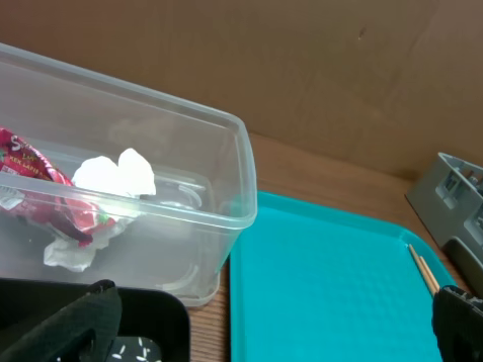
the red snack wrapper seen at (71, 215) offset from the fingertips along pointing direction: 10.1 cm
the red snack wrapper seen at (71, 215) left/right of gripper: left
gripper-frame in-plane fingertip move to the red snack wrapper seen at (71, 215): left by 12.7 cm, then down by 3.5 cm
